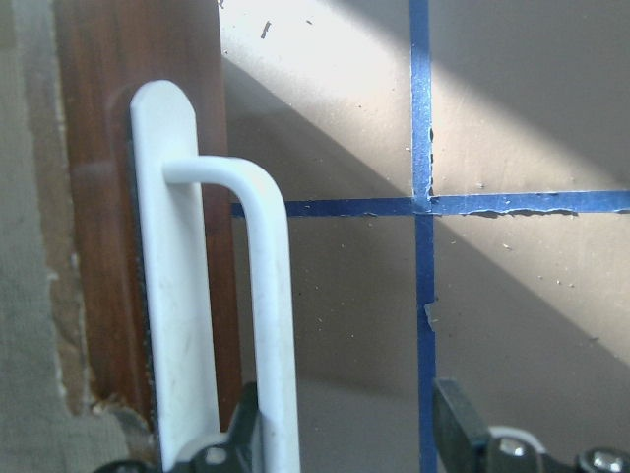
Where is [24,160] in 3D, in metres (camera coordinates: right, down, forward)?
(-0.074, -0.020, 0.115)

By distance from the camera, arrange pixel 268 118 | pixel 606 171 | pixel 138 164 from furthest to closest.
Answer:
pixel 268 118 → pixel 606 171 → pixel 138 164

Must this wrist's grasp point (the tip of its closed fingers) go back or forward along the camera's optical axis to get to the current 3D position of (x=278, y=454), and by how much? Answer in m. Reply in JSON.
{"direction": "back", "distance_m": 0.030}

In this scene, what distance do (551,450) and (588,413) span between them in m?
0.028

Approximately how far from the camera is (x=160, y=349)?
0.137 m

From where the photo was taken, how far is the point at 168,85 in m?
0.140

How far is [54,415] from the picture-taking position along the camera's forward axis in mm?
128

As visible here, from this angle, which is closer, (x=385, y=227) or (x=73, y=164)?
(x=73, y=164)

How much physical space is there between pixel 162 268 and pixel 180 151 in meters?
0.036

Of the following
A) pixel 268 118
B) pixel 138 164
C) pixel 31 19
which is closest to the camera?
pixel 31 19

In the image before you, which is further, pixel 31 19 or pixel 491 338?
pixel 491 338

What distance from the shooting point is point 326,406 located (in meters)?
0.285

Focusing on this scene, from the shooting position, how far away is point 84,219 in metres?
0.119

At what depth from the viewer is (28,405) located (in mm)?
134

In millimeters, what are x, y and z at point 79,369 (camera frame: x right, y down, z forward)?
(-63, 35, 122)

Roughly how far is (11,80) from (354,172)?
0.578 feet

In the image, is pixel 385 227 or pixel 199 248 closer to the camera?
pixel 199 248

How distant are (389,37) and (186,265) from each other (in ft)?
0.563

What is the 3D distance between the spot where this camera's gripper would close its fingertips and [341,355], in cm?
11.7

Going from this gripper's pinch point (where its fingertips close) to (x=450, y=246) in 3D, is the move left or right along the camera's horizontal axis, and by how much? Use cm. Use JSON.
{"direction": "right", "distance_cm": 5.9}

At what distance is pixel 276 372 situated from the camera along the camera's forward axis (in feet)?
0.420

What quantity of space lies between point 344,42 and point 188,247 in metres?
0.165

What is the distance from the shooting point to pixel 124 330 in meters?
0.131

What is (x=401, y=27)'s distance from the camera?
0.240 m

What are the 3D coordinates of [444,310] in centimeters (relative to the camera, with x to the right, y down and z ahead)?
(7.0, 4.0, 25.0)

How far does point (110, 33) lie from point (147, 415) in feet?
0.361

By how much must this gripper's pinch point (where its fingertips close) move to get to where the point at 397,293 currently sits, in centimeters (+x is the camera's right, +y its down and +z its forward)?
(3.4, -2.7, 9.8)
